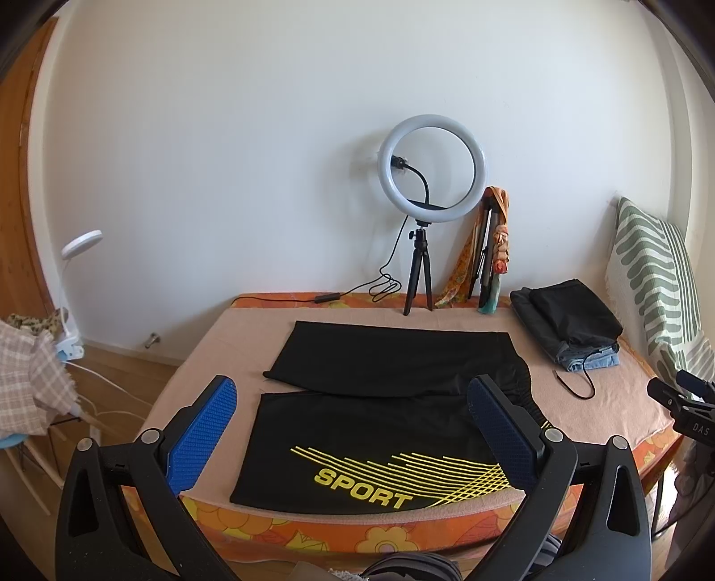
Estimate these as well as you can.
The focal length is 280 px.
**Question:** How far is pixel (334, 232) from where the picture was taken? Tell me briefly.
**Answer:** 27.4 inches.

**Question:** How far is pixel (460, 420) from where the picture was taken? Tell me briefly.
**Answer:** 14.6 inches.

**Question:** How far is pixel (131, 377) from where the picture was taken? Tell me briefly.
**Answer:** 33.3 inches.

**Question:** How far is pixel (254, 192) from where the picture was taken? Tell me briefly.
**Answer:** 25.5 inches.

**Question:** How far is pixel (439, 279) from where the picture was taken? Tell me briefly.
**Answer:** 29.7 inches.

